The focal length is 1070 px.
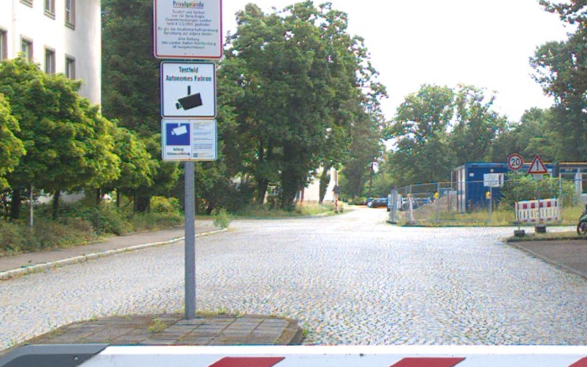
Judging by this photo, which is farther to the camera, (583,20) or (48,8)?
(48,8)

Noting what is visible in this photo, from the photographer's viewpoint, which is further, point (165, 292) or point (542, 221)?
point (542, 221)

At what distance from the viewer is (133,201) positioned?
52.0 meters

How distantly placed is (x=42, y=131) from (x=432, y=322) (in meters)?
19.4

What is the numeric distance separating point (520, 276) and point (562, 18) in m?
22.7

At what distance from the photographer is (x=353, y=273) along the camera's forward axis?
21862 millimetres

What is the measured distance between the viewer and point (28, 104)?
100 feet

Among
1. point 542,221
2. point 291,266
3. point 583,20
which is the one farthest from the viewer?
point 542,221

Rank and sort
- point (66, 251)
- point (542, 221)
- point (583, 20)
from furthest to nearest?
point (542, 221) > point (583, 20) > point (66, 251)

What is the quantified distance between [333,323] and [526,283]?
321 inches

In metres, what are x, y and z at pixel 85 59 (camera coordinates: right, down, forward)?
(-10.18, -5.82, 54.37)

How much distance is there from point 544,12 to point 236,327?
36369mm

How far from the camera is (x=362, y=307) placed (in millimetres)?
15317

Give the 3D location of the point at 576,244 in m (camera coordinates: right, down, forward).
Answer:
(9.34, 1.91, 34.77)

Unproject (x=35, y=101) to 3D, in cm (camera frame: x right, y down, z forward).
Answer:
(-708, -217, 3063)

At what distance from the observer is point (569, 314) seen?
14715 mm

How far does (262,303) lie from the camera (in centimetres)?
1551

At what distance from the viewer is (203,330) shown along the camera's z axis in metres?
11.3

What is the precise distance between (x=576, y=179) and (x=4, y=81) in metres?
34.8

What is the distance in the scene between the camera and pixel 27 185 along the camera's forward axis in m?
33.5

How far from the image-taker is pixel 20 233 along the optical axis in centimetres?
2956

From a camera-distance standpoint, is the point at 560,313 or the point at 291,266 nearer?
the point at 560,313

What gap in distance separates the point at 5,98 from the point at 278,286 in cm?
1130
